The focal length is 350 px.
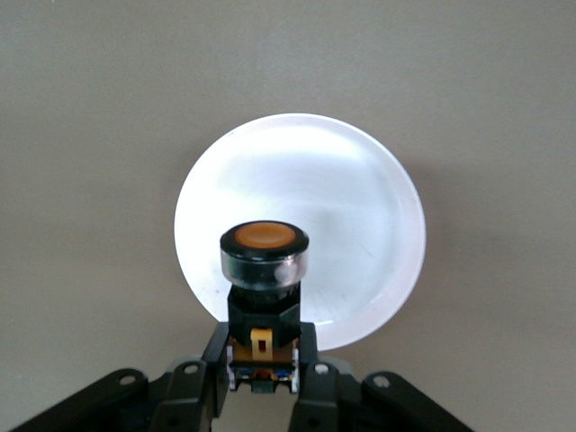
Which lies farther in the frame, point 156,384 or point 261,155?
point 261,155

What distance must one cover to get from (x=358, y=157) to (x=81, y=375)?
1.104 ft

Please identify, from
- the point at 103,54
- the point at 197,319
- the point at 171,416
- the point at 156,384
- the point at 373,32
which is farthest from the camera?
the point at 197,319

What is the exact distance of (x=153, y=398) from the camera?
0.361 feet

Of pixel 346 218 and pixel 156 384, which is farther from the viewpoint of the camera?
pixel 346 218

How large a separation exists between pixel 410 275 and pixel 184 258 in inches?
6.77

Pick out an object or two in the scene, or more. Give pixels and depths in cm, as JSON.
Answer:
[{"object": "orange switch", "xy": [263, 280], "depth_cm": 13.2}, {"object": "pink plate", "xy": [351, 234], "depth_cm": 26.7}]

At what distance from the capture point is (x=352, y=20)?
0.231 metres

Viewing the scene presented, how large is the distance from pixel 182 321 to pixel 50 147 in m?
0.182

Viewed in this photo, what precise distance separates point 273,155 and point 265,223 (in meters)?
0.109

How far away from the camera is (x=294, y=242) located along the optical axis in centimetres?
14.1

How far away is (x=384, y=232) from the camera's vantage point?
0.260 metres

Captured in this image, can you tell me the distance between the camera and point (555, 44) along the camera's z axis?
221 millimetres

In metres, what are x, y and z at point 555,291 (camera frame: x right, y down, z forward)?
(0.201, 0.056, 0.262)

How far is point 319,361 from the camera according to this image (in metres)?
0.122

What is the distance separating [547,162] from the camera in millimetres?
239

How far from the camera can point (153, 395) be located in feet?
0.366

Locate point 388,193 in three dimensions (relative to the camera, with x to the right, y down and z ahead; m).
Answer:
(0.070, -0.017, 0.249)
